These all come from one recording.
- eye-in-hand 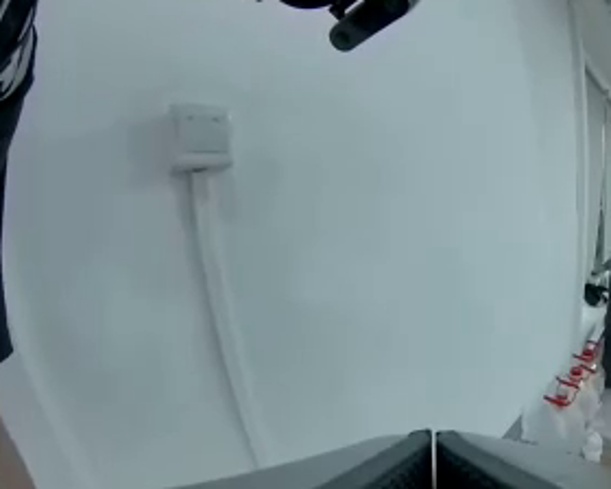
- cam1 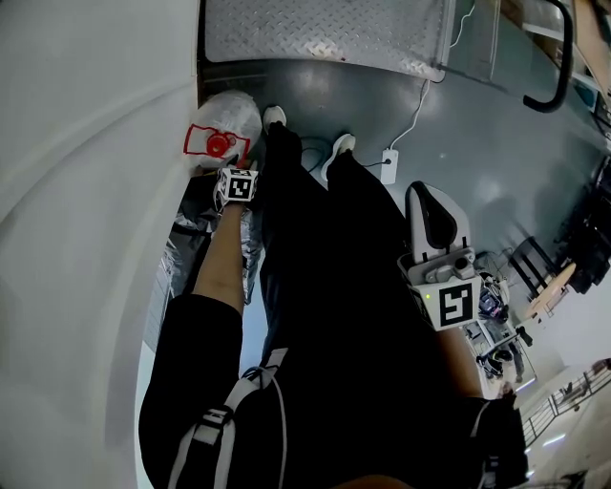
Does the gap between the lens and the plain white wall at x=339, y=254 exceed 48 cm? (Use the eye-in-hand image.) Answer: Yep
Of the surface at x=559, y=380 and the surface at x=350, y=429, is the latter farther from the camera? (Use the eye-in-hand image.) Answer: Nope
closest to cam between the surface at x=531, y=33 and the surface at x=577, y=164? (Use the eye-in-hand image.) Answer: The surface at x=531, y=33
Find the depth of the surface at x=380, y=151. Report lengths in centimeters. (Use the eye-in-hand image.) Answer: About 64.4 cm
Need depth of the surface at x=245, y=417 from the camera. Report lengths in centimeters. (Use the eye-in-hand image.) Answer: About 52.1 cm
